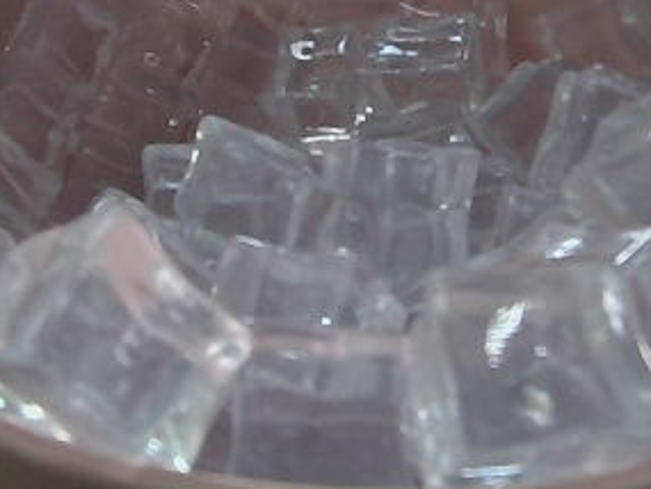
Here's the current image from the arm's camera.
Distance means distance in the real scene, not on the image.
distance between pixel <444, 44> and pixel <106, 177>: 8cm
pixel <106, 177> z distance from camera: 23cm
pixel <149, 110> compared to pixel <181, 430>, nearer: Pixel <181, 430>
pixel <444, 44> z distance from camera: 24cm
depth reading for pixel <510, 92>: 23cm
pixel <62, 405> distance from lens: 14cm
